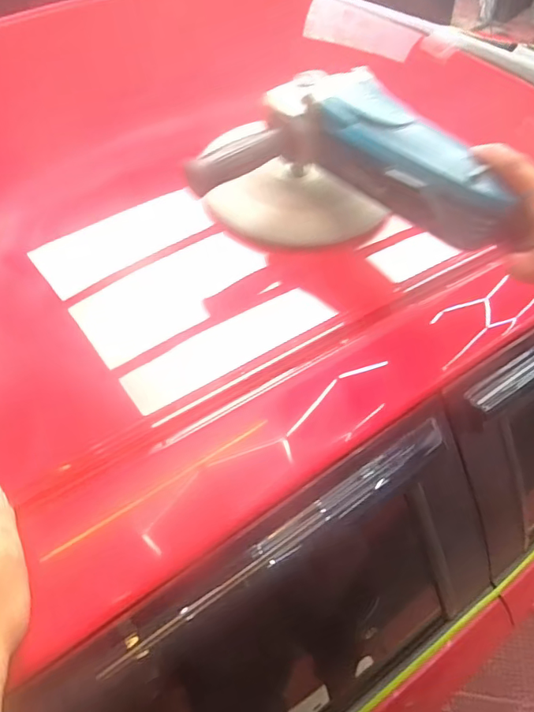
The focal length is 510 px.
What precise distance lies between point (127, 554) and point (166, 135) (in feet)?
1.767

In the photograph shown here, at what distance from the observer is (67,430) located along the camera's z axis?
18.79 inches

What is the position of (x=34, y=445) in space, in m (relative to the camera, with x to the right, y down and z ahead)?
(-0.204, 0.079, 0.460)

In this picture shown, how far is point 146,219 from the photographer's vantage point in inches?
25.05

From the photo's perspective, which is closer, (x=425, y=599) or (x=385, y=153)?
(x=385, y=153)

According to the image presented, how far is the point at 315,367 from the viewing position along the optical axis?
0.520 meters

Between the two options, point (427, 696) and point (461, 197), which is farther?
point (427, 696)

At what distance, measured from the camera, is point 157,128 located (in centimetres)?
72.4

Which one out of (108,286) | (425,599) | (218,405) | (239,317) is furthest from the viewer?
(425,599)

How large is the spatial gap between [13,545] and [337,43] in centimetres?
120.8

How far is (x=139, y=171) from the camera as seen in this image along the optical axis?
0.665 metres

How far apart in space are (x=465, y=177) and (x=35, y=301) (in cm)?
43.0

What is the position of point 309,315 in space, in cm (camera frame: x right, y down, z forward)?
(5.5, -5.1, 65.6)

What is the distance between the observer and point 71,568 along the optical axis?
1.392 feet

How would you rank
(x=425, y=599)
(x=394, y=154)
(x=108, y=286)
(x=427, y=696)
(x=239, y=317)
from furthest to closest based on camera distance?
1. (x=427, y=696)
2. (x=425, y=599)
3. (x=239, y=317)
4. (x=108, y=286)
5. (x=394, y=154)

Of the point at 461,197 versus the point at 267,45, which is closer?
the point at 461,197

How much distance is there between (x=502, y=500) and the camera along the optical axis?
0.657 m

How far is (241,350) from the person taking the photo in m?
0.611

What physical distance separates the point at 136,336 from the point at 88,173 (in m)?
0.234

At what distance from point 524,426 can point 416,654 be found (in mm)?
991

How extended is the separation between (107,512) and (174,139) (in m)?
0.494

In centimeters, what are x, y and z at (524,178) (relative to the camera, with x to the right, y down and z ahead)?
(20.5, -14.1, 40.2)

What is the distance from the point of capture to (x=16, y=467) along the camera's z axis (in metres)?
0.444
